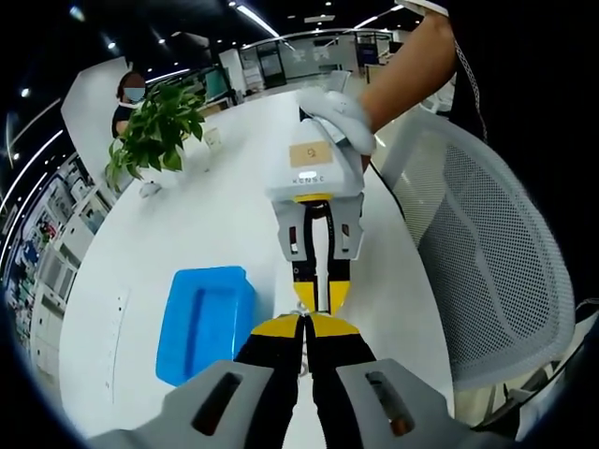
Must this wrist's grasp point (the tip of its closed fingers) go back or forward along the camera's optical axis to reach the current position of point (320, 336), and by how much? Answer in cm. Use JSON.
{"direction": "back", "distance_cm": 3.5}

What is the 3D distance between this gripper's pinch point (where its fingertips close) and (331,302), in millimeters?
81

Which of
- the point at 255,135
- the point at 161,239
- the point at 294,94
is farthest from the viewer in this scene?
the point at 294,94

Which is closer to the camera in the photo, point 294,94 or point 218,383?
point 218,383

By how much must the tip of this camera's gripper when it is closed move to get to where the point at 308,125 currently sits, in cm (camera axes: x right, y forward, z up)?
(-0.1, 0.0, 12.2)

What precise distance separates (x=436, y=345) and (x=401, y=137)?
1.182 ft

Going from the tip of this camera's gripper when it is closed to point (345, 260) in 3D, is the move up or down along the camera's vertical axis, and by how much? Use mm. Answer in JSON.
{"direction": "up", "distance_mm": 24}

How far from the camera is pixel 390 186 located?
0.390 meters

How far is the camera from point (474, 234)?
20.3 centimetres

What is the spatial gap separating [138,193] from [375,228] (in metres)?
0.937

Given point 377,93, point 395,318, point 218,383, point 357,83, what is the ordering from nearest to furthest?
1. point 218,383
2. point 377,93
3. point 395,318
4. point 357,83

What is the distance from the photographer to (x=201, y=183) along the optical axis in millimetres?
520

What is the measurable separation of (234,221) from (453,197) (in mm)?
400

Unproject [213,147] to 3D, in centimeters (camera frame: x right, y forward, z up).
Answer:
(-34.9, 66.7, 29.9)

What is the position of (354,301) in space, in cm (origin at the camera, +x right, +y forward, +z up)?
(6.3, 23.2, -9.7)

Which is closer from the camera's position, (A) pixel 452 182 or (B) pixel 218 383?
(B) pixel 218 383

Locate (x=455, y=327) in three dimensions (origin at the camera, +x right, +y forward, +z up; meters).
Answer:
(0.209, 0.186, -0.143)

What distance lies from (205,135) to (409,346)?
0.824 meters

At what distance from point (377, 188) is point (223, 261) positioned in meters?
0.315

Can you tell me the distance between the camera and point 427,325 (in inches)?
7.29

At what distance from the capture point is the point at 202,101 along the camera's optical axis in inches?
18.64

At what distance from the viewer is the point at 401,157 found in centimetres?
34.6

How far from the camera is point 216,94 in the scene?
1.302 metres

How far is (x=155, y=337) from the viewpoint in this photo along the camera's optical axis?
0.224 meters

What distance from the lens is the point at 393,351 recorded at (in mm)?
177

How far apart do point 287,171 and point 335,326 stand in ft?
0.295

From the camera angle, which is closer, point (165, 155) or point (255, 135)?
point (165, 155)
